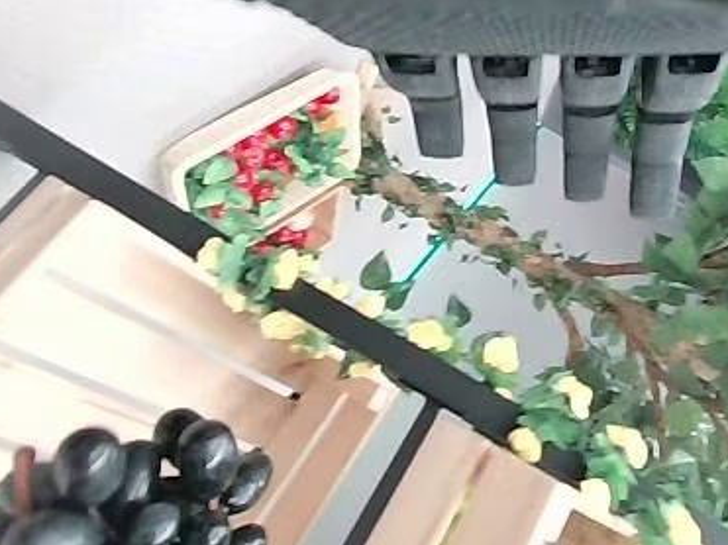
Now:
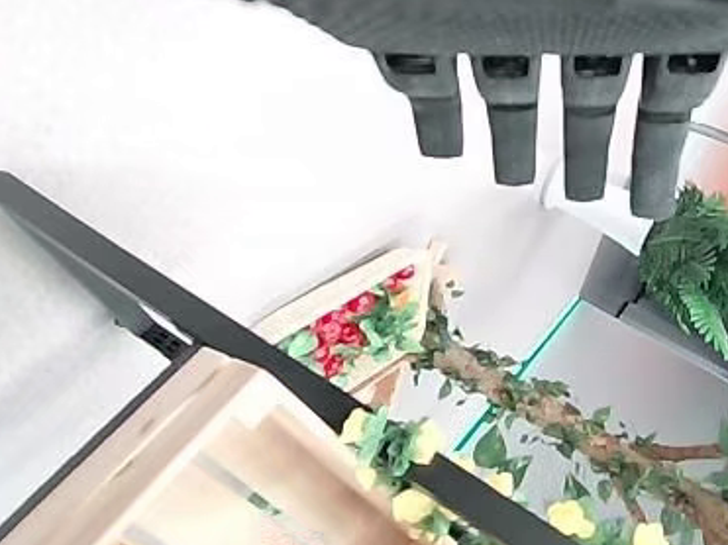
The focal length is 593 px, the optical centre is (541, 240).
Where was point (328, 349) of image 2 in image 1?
[251, 175]
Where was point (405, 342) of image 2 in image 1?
[336, 168]
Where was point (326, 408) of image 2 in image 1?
[182, 237]
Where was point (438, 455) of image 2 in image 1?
[300, 281]
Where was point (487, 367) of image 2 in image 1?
[427, 193]
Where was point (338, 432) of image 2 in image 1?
[194, 259]
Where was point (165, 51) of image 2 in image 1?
out of view
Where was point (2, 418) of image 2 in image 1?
out of view
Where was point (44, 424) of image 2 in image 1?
out of view
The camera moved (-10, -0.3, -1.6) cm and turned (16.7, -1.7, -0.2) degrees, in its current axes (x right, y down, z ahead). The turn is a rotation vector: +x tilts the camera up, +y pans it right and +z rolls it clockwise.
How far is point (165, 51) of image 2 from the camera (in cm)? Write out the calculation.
Match in image 1: out of view, so can't triangulate
Estimated depth ≈ 63.9 cm
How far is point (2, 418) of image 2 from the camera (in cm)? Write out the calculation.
Match in image 1: out of view, so can't triangulate
Estimated depth ≈ 67.6 cm
